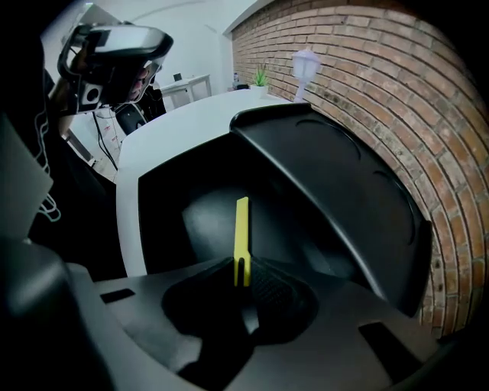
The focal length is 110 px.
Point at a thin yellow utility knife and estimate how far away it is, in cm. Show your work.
Pixel: (241, 253)
Endpoints: (242, 198), (242, 285)
Apparent size = 285 - 198 = 87 px
True size: about 9.2 cm
Distance from the camera = focal length * true size / apparent size = 110 * 9.2 / 87 = 11.6 cm
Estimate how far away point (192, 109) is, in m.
0.313
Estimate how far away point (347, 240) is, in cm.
5.2
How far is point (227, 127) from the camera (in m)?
0.228
